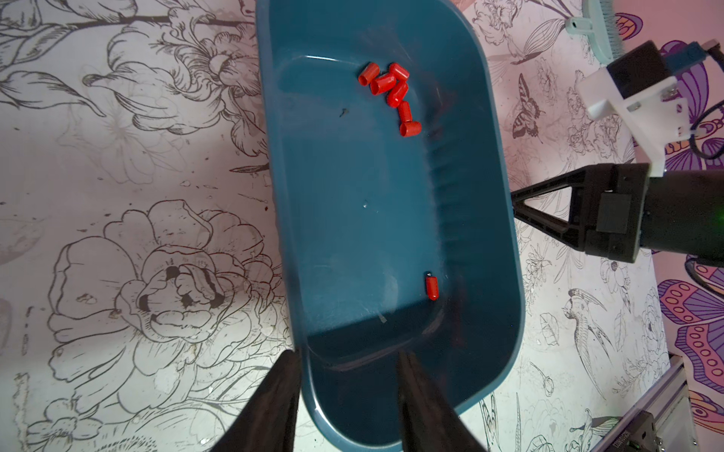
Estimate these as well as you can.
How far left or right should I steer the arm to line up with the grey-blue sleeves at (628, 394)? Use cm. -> grey-blue sleeves not visible
